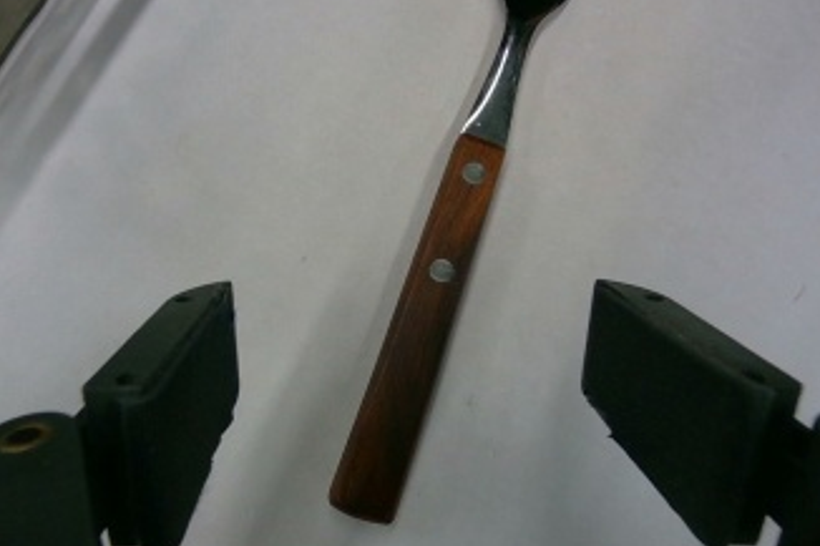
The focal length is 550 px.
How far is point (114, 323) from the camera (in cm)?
14.2
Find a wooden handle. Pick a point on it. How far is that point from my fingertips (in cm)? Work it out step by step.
Where the fingertips would meet: pixel (415, 313), depth ≈ 11.4 cm
Wooden handle: pixel (383, 441), depth ≈ 12.9 cm
Ahead = object depth − fingertip depth = 12.9 − 11.4 = 1.5 cm
Right of the fingertips ≈ -0.6 cm
Down from the fingertips ≈ 3.1 cm
Total distance = √(ahead² + right² + down²) = √(1.5² + (-0.6)² + 3.1²) = 3.5 cm
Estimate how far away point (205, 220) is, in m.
0.146
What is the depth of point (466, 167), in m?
0.140
